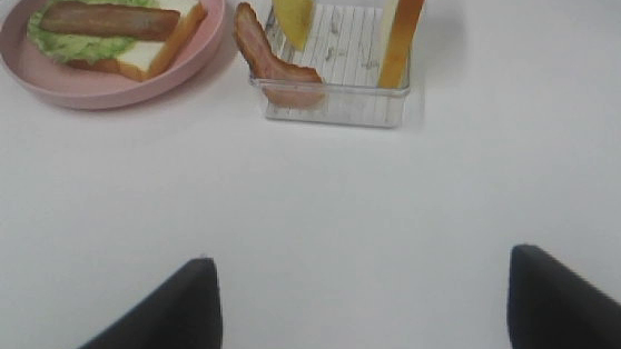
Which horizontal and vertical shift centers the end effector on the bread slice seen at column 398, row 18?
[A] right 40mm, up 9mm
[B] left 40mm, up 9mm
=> A
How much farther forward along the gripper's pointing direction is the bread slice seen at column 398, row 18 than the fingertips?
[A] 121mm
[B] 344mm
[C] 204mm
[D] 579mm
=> B
